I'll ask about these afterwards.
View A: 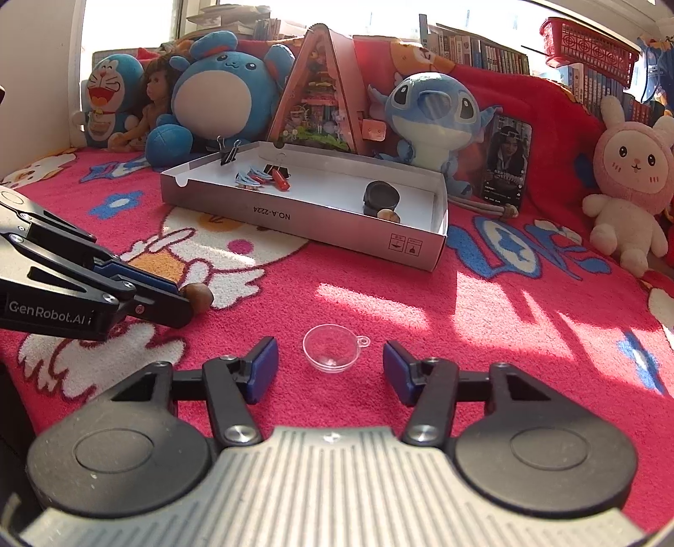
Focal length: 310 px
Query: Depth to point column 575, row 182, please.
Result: 41.8 cm.
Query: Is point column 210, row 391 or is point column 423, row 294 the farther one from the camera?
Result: Point column 423, row 294.
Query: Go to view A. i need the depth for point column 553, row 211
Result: 42.9 cm.
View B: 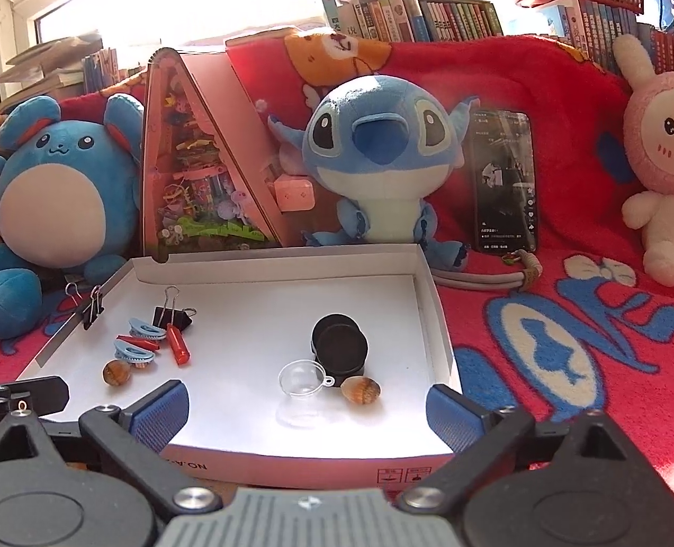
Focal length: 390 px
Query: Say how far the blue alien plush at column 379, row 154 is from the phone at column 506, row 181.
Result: 17.1 cm.
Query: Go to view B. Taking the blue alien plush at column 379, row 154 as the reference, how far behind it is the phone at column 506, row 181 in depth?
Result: 7.8 cm.
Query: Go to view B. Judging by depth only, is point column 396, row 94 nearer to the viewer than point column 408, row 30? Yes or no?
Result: Yes.
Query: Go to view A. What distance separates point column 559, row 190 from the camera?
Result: 43.0 cm.
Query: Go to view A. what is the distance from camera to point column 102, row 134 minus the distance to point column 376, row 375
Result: 38.7 cm.
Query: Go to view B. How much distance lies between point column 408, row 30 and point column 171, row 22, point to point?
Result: 45.8 cm.
